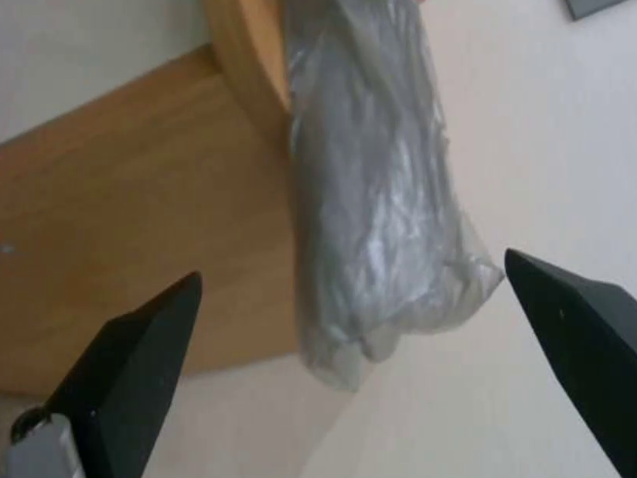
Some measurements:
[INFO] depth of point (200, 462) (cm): 44.3
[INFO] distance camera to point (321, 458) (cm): 39.6
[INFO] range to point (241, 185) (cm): 17.1
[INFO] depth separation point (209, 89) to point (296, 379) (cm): 30.0
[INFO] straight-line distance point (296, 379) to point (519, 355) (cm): 23.4
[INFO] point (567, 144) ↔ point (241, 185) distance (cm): 38.0
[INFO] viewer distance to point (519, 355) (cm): 35.8
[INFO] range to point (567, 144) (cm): 39.5
